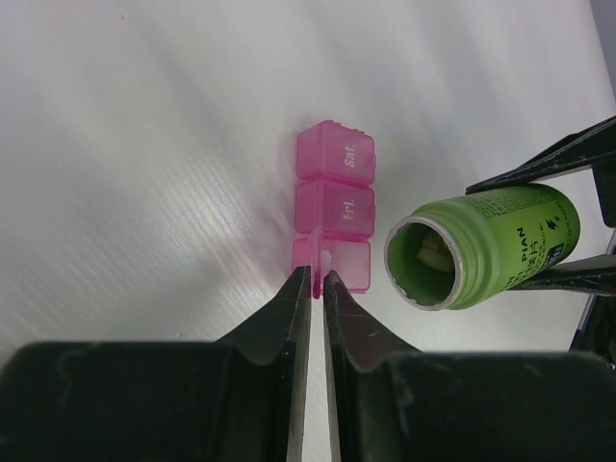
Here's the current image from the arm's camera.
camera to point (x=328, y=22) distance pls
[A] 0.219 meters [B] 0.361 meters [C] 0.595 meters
[A] 0.219 meters
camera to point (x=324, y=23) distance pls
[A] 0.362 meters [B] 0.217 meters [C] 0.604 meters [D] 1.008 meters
[B] 0.217 meters
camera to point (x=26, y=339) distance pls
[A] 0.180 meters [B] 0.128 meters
[B] 0.128 meters
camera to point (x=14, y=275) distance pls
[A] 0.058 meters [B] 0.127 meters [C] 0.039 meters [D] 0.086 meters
[B] 0.127 meters
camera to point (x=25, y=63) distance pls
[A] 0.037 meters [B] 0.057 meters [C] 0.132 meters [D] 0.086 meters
[C] 0.132 meters
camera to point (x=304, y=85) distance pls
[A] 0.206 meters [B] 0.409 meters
[A] 0.206 meters
